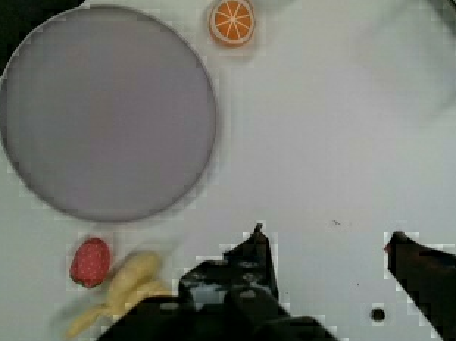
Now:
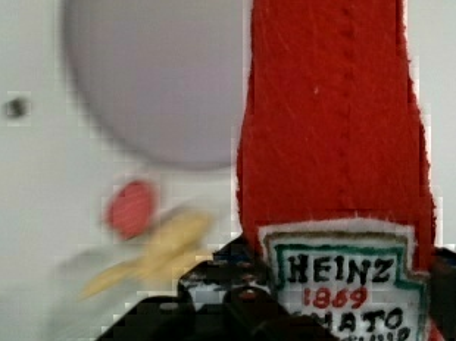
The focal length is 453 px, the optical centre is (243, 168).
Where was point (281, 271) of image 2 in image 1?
moved
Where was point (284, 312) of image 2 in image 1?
on the gripper
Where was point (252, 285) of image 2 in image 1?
on the gripper
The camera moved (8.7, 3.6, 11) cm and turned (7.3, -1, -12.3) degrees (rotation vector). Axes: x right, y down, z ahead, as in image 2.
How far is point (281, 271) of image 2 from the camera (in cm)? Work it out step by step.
Match in image 1: it moved, so can't triangulate
Depth ≈ 12.3 cm
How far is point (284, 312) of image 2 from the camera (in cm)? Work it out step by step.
Match in image 1: it moves with the camera, so can't triangulate
Depth ≈ 10.1 cm
